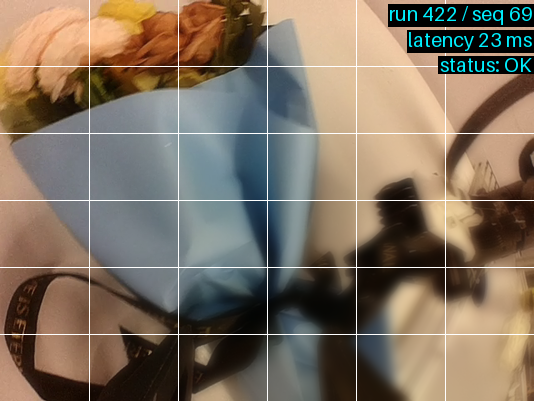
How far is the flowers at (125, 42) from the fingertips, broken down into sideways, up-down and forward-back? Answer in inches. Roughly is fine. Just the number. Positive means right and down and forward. -3, -4, +4
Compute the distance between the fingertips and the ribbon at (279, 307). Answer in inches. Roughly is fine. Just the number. 3
